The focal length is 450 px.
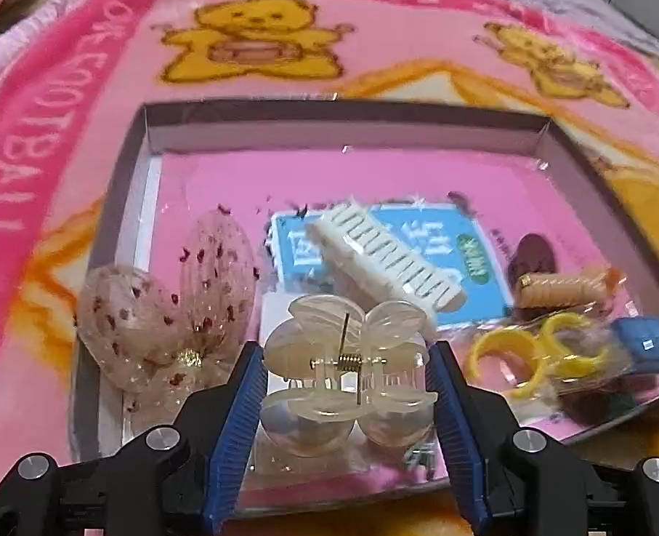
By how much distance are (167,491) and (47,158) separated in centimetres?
28.1

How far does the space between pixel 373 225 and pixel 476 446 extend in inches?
5.34

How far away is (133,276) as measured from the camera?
0.16 meters

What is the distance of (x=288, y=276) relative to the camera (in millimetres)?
223

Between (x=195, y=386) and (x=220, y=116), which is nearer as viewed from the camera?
(x=195, y=386)

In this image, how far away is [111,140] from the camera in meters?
0.28

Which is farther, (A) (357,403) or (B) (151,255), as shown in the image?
(B) (151,255)

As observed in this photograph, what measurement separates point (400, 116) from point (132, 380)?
0.773 feet

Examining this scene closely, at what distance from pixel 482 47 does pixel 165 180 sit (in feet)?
1.34

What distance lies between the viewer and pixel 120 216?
209 mm

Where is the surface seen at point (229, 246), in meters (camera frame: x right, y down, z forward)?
(-0.041, -0.009, 0.183)

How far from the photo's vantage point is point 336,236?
0.20 m

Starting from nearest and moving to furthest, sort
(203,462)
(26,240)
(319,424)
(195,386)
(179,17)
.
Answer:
(203,462), (319,424), (195,386), (26,240), (179,17)

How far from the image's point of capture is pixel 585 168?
0.28 metres

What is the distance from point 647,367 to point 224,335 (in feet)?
0.69

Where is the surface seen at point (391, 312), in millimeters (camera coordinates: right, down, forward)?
(15, 11, 110)

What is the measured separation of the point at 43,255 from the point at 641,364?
0.33 meters

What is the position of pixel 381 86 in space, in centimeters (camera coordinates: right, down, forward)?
(4.4, -15.6, 36.1)

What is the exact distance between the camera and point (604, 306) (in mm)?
219

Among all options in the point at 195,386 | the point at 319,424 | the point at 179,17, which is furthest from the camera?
the point at 179,17

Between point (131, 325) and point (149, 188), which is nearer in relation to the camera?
point (131, 325)

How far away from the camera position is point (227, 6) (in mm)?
443

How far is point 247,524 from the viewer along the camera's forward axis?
14.9cm
